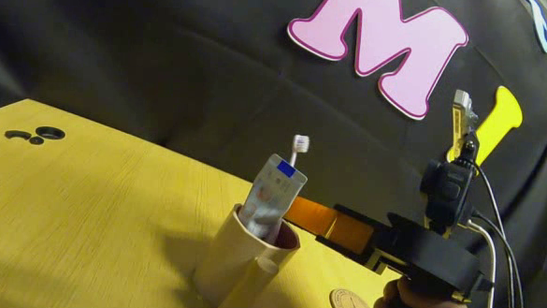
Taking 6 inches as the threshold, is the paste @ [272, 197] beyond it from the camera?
yes
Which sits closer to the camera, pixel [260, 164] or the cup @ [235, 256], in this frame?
cup @ [235, 256]
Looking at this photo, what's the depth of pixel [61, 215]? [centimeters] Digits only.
23.0
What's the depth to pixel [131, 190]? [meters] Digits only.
0.347
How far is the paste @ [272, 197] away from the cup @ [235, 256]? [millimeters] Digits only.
65
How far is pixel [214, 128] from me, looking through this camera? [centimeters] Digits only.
55.0
